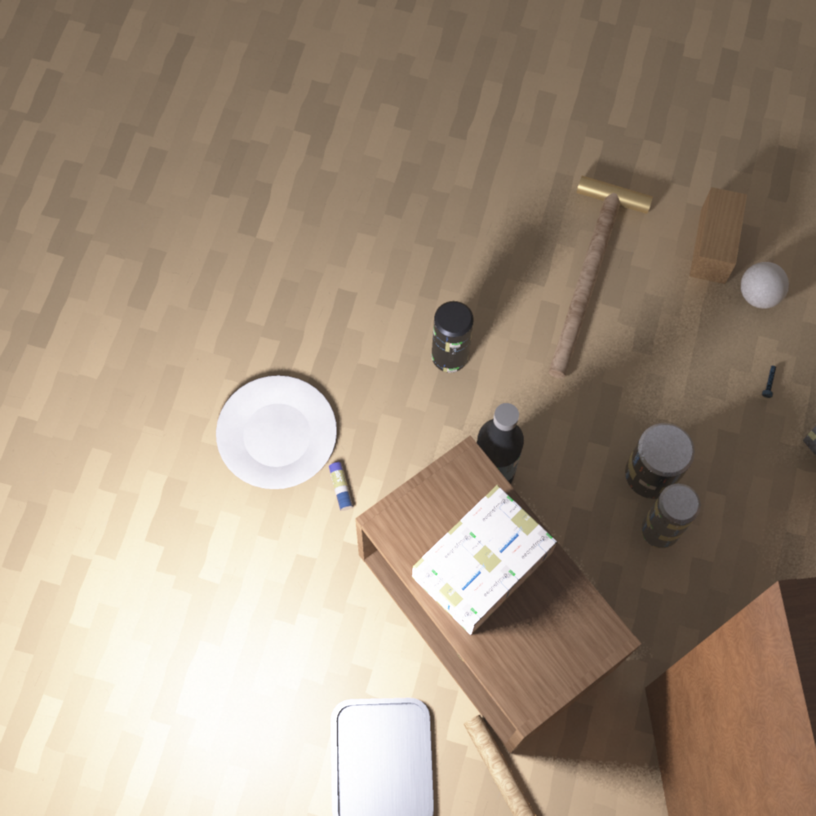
- please estimate depth for the block at pixel (718, 235)
No need to be exact.
- about 1.8 m
- Quick check: how far is the block at pixel (718, 235) from point (489, 708)? No need to be exact.
- about 0.7 m
- Which is at less depth: point (714, 643) or the can at pixel (659, 459)?
- point (714, 643)
- Can you tell how far the ball at pixel (765, 285) is from the camera? No need to be exact.
- about 1.8 m
